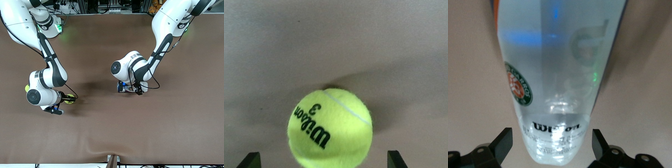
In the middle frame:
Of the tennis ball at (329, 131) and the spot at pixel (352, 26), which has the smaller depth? the tennis ball at (329, 131)
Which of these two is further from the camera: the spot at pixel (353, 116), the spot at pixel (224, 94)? the spot at pixel (224, 94)
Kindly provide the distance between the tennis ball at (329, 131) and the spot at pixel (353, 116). 22 millimetres
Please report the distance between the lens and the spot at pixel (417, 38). 174 millimetres
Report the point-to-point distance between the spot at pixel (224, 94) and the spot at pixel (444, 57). 205 millimetres
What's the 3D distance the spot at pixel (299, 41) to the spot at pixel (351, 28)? 45 millimetres
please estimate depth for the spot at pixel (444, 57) 179 millimetres
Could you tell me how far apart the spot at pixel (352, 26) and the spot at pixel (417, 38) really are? 55 millimetres
